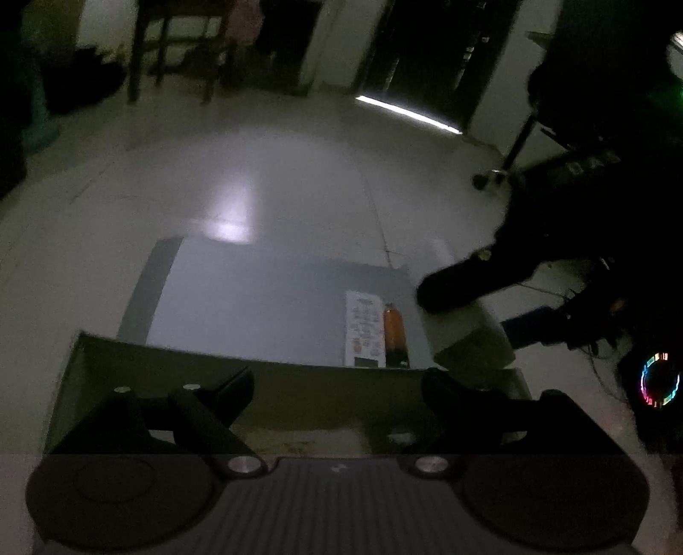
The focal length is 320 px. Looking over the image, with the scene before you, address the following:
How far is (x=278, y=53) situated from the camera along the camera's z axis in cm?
139.8

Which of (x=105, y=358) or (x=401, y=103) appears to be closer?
(x=105, y=358)

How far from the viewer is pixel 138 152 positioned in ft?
2.085

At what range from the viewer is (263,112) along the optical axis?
3.405 ft

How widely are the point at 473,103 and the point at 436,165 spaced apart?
3.524 feet

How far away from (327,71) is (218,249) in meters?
1.759

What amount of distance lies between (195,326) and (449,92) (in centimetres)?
208.6

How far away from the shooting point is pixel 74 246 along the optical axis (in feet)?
1.264

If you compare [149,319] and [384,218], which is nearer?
[149,319]

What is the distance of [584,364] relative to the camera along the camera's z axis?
54.5 centimetres

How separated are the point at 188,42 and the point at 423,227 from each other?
56.58 inches

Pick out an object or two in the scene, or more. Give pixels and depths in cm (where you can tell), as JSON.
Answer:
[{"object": "open carton", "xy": [256, 372]}, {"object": "remote", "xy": [363, 329], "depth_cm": 40.6}]

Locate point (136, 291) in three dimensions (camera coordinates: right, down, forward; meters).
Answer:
(-0.276, -0.001, 0.370)

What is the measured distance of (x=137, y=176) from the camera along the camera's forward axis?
560 mm

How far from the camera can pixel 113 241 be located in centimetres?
41.9

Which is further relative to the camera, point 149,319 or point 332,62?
point 332,62

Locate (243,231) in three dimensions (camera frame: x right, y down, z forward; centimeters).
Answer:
(-16.4, -10.5, 52.3)

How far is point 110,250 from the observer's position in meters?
0.406
